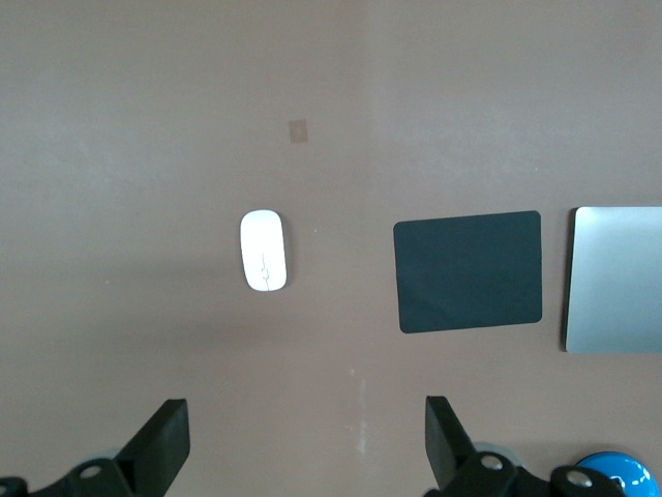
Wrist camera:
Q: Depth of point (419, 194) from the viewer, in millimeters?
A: approx. 553 millimeters
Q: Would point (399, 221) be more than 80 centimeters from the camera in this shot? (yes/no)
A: no
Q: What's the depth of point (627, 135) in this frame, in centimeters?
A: approx. 54 centimeters
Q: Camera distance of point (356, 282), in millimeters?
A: approx. 573 millimeters
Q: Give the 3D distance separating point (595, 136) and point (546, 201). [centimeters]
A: approx. 11 centimeters
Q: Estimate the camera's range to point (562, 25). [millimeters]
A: approx. 517 millimeters
